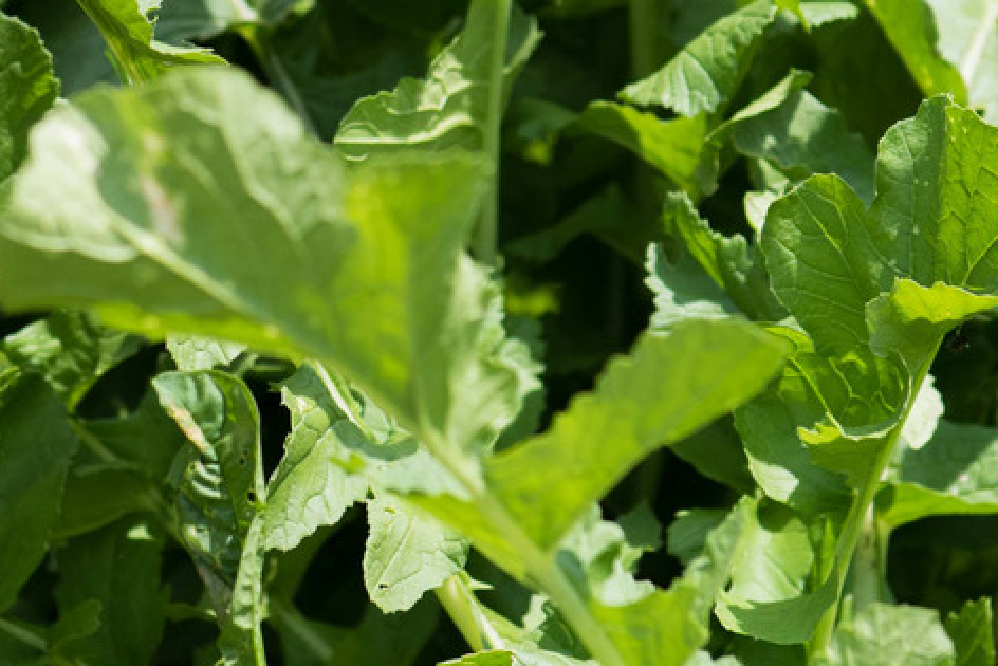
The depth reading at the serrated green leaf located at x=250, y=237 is 510mm.
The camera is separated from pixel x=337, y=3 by 728mm.
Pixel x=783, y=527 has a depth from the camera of 605mm.
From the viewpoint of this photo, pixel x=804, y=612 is 587mm away.
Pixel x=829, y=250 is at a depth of 601mm.
